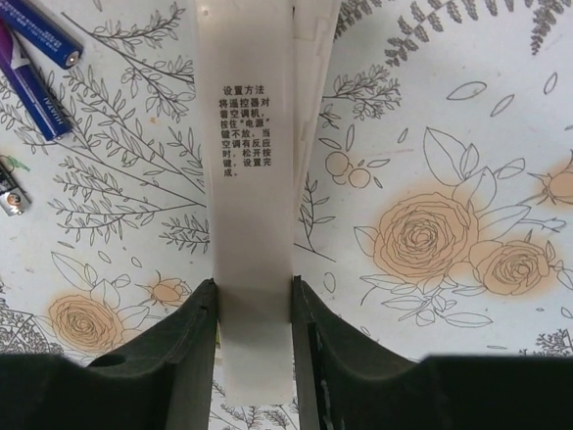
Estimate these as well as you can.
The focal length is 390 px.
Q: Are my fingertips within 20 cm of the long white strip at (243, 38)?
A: Yes.
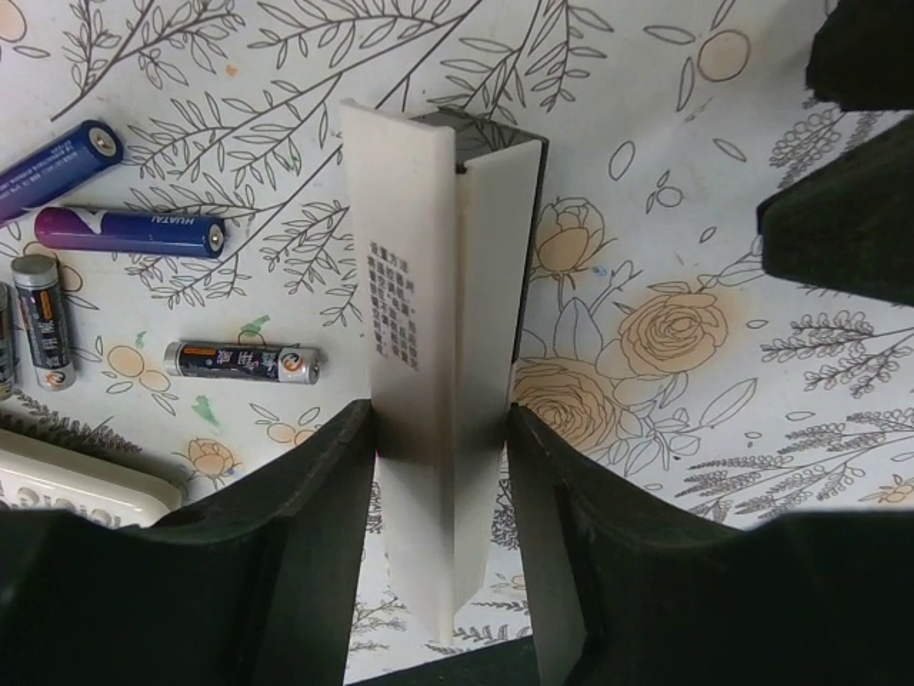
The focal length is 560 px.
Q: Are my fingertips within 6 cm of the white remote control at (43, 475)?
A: No.
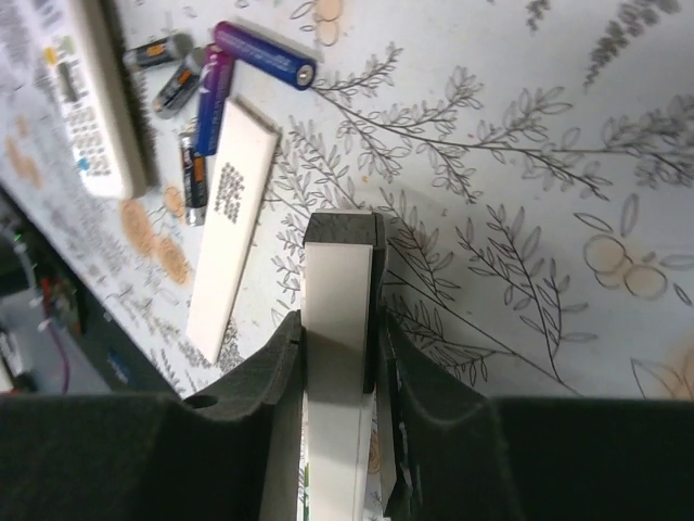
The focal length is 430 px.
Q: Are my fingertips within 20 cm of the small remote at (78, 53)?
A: Yes.
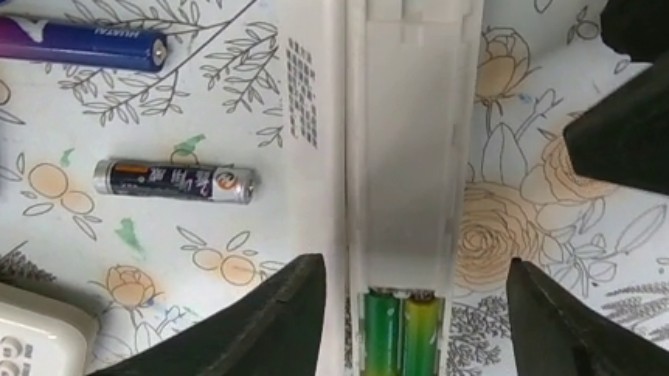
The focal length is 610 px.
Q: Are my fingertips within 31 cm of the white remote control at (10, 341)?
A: Yes.
